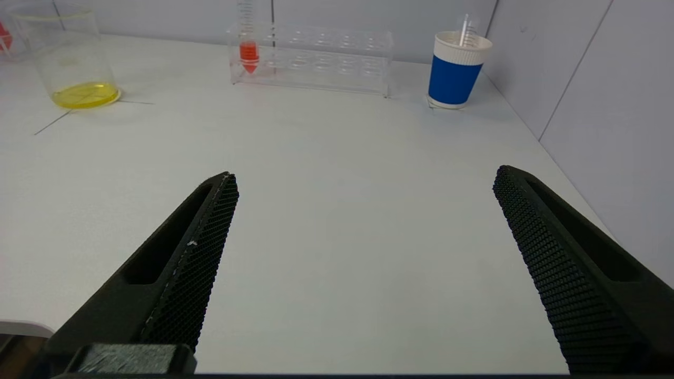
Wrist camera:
Q1. How far is the point at 193,27 to the point at 302,241 in cm? A rough figure will do. Number only.
A1. 56

Q2. Between the point at 150,38 and the point at 302,241, which is at greater depth?
A2. point at 150,38

Q3. Seen from the camera, which is farther off, the point at 210,108 or the point at 415,49?
A3. point at 415,49

Q4. i need the depth for the point at 193,27
(in cm) A rough figure will do. Number only.
A4. 64

Q5. How much distance separates the camera from the point at 551,356 in cm? A rough figure will do. Number only.
A5. 22

Q6. Say the depth of the point at 471,294. (in cm) A rough figure will do. Number only.
A6. 26

Q7. How far is the point at 471,294 to the point at 415,49 in cm? A rough figure will do. Number only.
A7. 54

